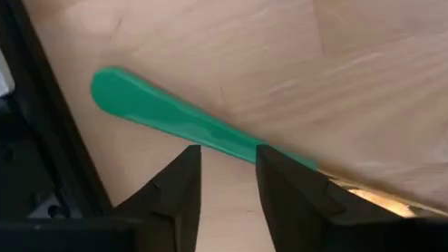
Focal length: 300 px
For the fingertips to be even with the green handle located at x=170, y=114, the arm must advance 0.025 metres.
To bring the jaws onto the green handle located at x=170, y=114 vertically in the wrist view, the gripper should travel 0.008 metres up.
The green handle located at x=170, y=114 is positioned to the gripper's left.
